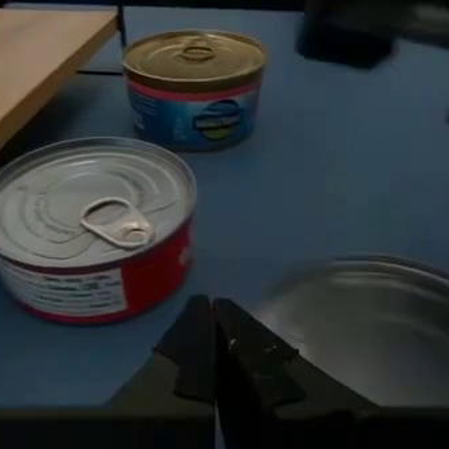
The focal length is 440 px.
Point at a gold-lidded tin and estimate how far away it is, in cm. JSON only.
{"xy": [195, 69], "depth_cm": 24.4}
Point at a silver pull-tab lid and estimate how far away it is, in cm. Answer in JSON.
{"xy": [126, 232], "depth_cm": 15.6}
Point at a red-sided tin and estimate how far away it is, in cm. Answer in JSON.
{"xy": [85, 208], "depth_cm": 16.7}
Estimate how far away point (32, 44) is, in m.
0.264
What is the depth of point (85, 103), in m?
0.298
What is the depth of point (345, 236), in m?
0.197
